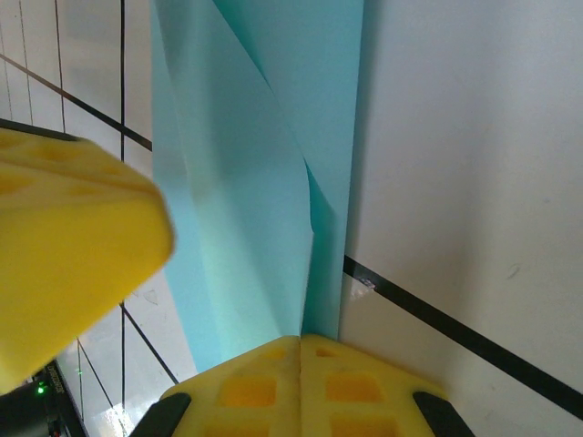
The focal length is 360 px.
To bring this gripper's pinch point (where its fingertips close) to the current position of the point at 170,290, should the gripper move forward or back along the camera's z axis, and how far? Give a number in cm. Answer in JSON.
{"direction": "forward", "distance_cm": 5.9}

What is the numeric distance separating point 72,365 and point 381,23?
15.48 inches

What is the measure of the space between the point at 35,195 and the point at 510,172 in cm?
7.9

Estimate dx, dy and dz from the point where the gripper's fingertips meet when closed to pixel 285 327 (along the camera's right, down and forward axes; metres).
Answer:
(-0.004, -0.006, 0.005)

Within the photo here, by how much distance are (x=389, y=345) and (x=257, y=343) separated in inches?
1.79

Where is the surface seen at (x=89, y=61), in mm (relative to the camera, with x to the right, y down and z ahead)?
(-103, -82, 182)

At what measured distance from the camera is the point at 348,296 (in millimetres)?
83

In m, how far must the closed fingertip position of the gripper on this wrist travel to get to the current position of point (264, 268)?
0.03

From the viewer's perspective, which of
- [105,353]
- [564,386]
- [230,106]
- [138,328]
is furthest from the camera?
[105,353]

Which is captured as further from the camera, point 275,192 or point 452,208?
point 275,192

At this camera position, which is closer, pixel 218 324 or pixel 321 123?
pixel 321 123

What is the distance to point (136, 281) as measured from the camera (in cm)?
7.2

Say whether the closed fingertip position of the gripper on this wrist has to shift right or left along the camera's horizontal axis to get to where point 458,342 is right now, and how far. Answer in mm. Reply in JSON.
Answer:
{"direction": "right", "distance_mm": 29}

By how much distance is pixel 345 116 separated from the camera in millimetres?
76

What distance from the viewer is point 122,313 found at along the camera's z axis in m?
0.20

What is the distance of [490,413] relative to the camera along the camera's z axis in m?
0.06

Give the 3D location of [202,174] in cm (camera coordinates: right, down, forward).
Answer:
(-2.8, -1.5, 11.4)

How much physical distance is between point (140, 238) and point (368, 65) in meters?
0.06

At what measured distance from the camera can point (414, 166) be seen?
6.7 cm

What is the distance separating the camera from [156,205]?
0.07 meters

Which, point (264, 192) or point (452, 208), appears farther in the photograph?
point (264, 192)

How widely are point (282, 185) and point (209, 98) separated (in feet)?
0.12

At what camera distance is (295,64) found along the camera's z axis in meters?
0.08

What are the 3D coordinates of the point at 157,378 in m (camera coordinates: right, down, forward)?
(-0.068, 0.079, 0.180)

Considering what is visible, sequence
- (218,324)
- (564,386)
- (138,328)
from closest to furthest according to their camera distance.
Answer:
(564,386) < (218,324) < (138,328)

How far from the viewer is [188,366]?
0.499 feet

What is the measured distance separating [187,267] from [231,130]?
61 mm
